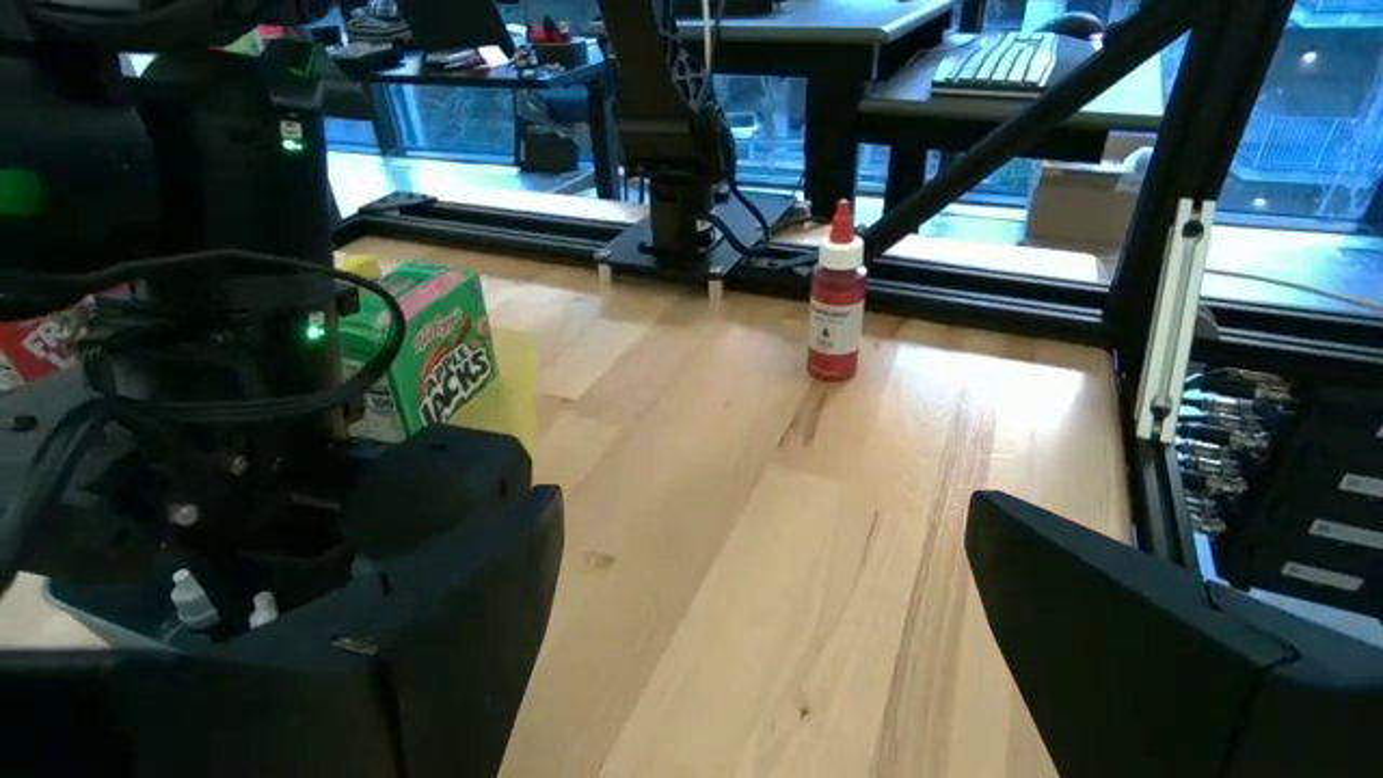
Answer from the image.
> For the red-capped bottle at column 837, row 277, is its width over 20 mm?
yes
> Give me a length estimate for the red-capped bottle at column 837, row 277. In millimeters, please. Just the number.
117
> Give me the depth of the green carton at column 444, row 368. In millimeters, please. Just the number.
344
